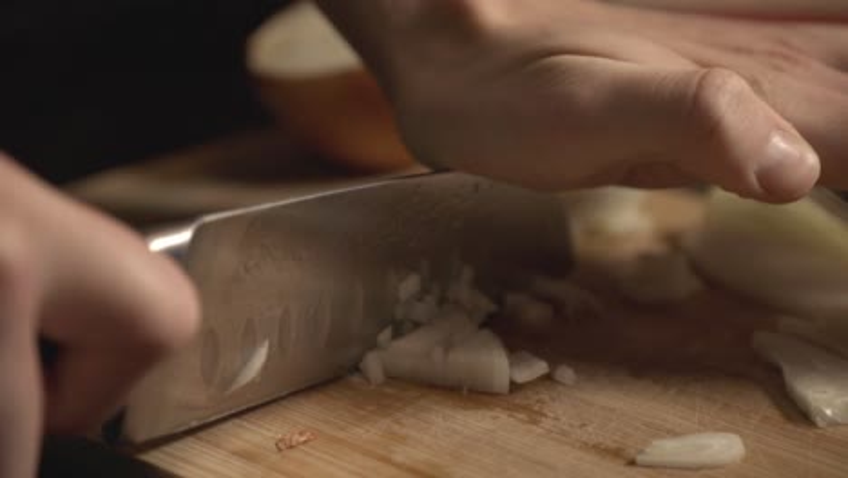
the onion slice at (693, 451) observed depth:
403 mm.
the chef's knife observed depth:
438 mm.
the surface at (732, 4) observed depth:
532 mm.
